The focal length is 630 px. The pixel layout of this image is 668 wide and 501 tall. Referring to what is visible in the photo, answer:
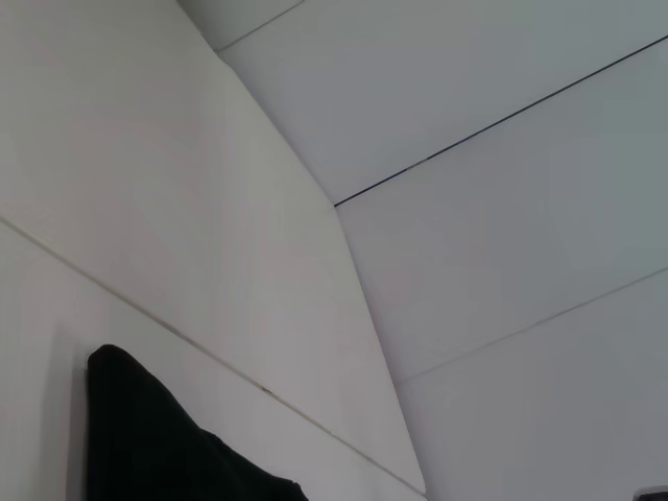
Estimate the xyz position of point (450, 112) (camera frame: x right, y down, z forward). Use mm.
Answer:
(213, -246, 1099)

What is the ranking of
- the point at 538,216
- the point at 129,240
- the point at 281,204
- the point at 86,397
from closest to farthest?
the point at 86,397 → the point at 129,240 → the point at 281,204 → the point at 538,216

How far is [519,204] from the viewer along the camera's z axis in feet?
3.45

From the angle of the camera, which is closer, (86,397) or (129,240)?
(86,397)

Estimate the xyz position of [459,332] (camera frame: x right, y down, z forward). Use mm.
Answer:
(210, 124, 1007)

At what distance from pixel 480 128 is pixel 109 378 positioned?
924 millimetres

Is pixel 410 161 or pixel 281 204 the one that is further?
pixel 410 161

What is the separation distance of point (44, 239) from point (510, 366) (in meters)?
0.75

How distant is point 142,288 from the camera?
43.3 cm

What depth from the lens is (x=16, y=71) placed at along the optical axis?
41.2 cm

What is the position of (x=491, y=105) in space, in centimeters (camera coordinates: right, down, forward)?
(28.4, -25.7, 110.5)

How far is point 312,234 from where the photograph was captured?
37.61 inches

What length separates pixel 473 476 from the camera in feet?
2.96

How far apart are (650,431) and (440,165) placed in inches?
21.72

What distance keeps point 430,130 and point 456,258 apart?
0.771 ft

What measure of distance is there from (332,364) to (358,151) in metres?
0.49

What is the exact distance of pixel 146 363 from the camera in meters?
0.40

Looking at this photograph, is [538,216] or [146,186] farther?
[538,216]

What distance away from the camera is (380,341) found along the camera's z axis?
3.495ft

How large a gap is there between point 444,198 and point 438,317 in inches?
8.73

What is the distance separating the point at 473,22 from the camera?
3.223 ft

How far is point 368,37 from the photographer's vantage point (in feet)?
3.17

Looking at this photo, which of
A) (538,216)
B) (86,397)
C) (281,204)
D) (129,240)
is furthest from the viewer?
(538,216)
